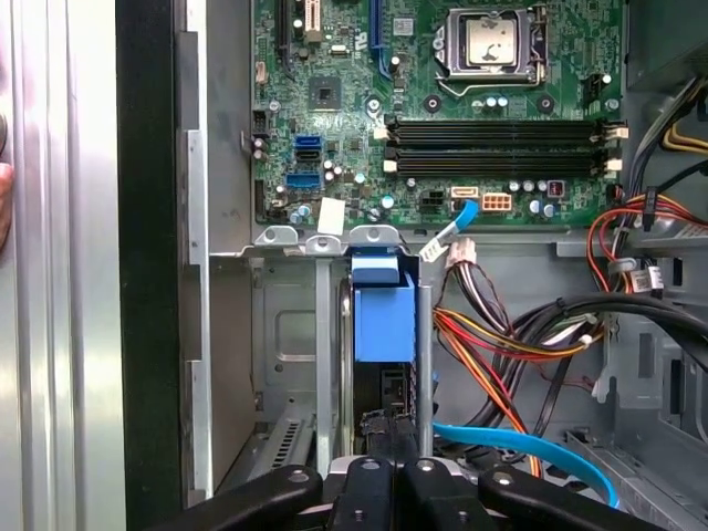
Compute the depth of the spot at (x=85, y=370) in camera coordinates. Answer in inches.
12.5
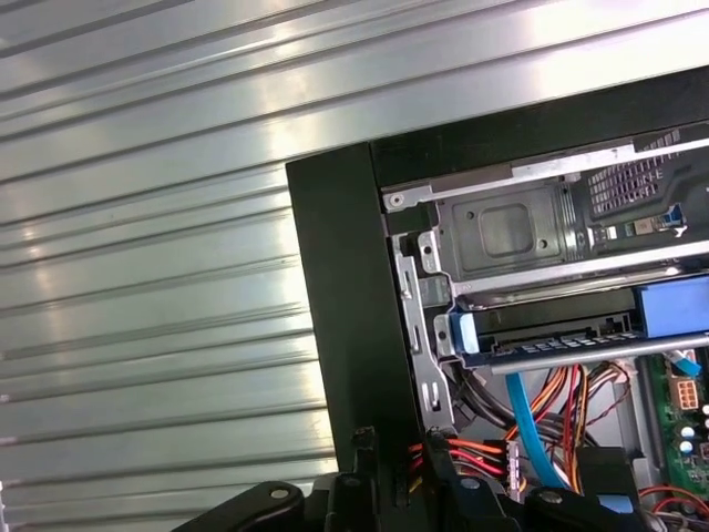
Compute the depth of the spot at (x=116, y=489) in camera coordinates. Answer in inches.
15.2
